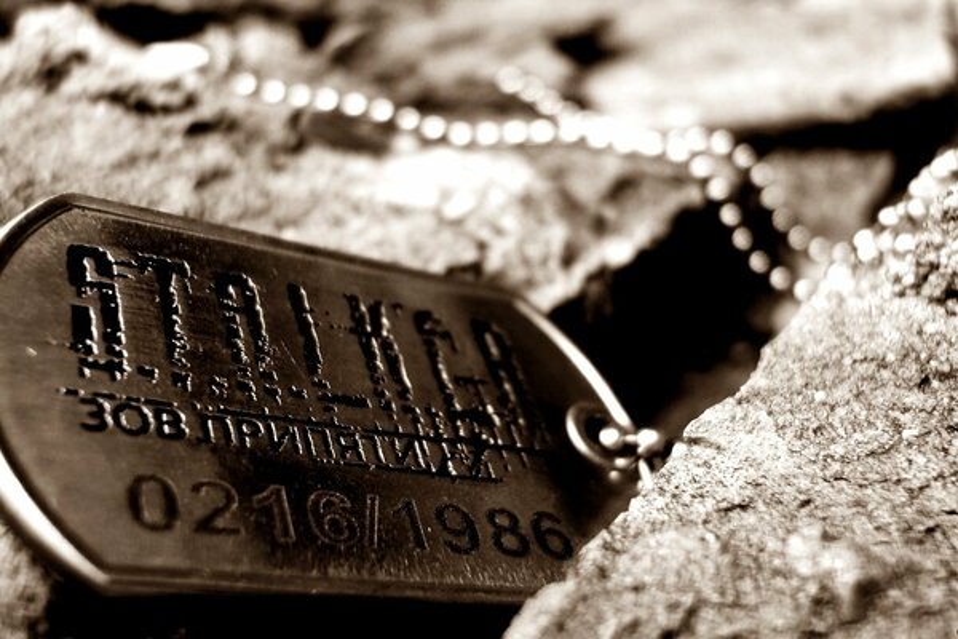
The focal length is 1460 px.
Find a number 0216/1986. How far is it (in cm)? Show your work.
Position in the image: (345, 519)
Edge pixels: (128, 497), (569, 539)
Size in pixels = √((569 − 128)² + (539 − 497)²) = 443 px
True size ≈ 3.1 cm
Depth = focal length × true size ÷ size in pixels = 1460 × 3.1 ÷ 443 = 10.2 cm
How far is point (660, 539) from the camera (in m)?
0.10
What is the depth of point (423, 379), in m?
0.12
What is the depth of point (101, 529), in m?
0.09
